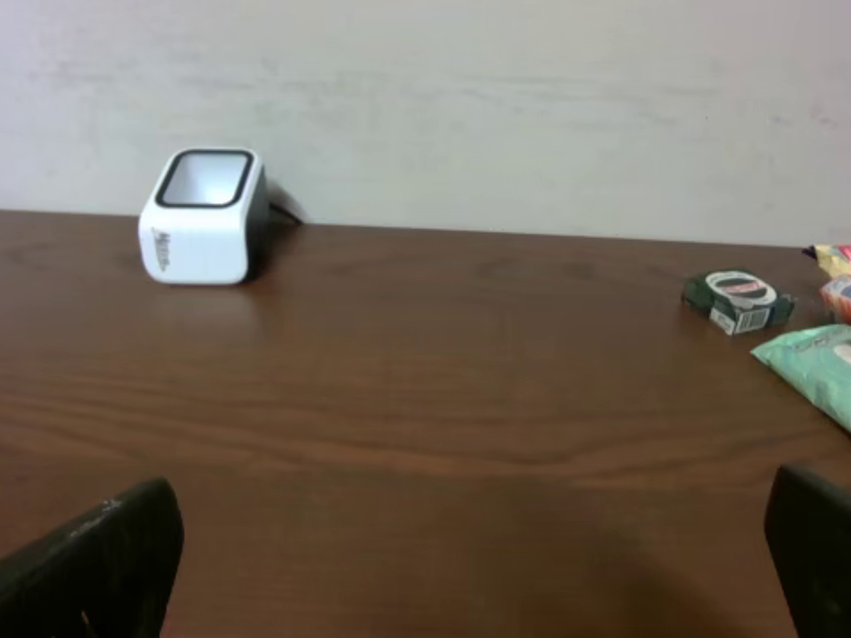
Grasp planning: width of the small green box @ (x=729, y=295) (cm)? About 7.5 centimeters across.
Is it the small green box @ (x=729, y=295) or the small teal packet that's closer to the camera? The closer one is the small teal packet.
